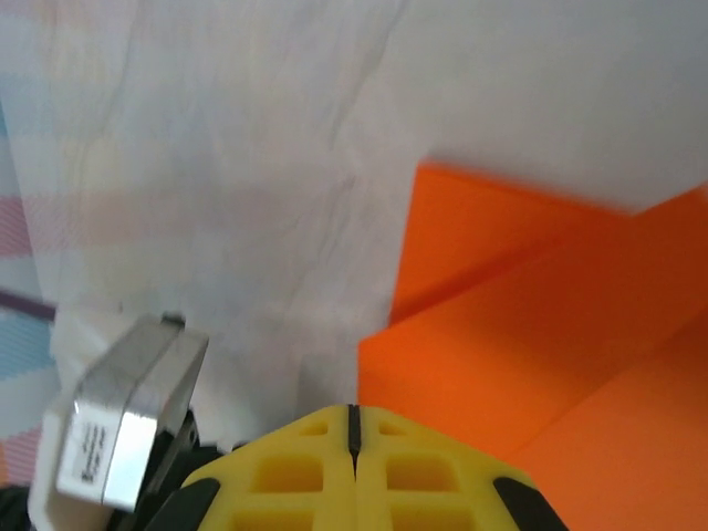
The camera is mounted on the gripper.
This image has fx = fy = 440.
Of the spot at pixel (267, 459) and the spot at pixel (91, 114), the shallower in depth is the spot at pixel (267, 459).
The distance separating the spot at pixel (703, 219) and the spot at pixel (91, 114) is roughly 379 mm.
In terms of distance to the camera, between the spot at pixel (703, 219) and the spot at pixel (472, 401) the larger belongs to the spot at pixel (472, 401).
